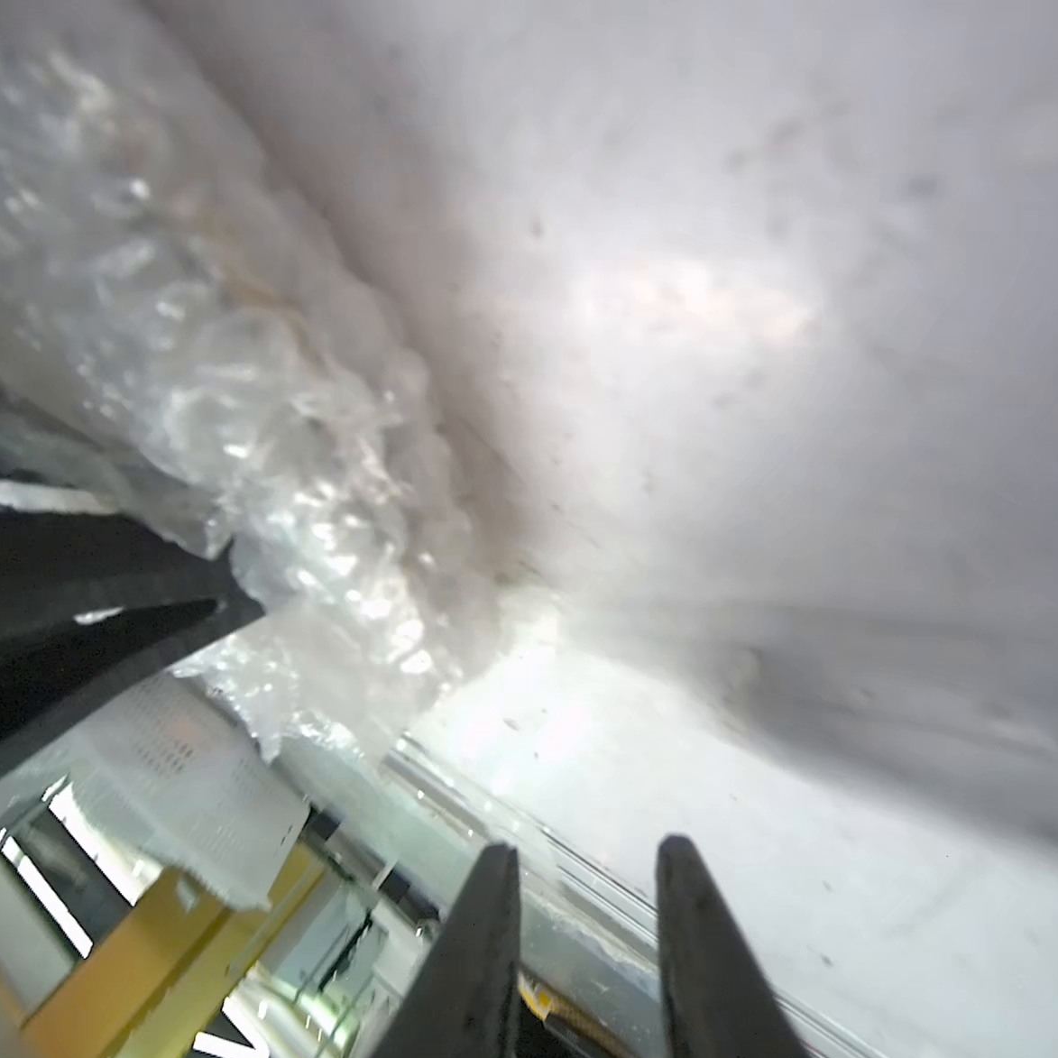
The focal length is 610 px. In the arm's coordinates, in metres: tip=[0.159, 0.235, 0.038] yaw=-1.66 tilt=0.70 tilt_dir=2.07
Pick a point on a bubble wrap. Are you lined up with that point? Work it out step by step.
Bubble wrap: pixel (166, 306)
Where the gripper would land, going straight down: (677, 729)
Gap right in the image ≈ -0.054 m
Gap up in the image ≈ 0.074 m
Image right, in the arm's axes = (cos(yaw), sin(yaw)) = (cos(-1.66), sin(-1.66)) = (-0.089, -0.996)
Image up, in the arm's axes = (-sin(yaw), cos(yaw)) = (0.996, -0.089)
Move = gap right × image right + gap up × image up = -0.054 × (-0.089, -0.996) + 0.074 × (0.996, -0.089) = (0.079, 0.047) m
New position = tip + move = (0.159, 0.235) + (0.079, 0.047) = (0.238, 0.282) m
Length of the move = √(0.079² + 0.047²) = 0.092 m
Lined up (within 0.02 m)? 0.092 ≥ 0.02, so no
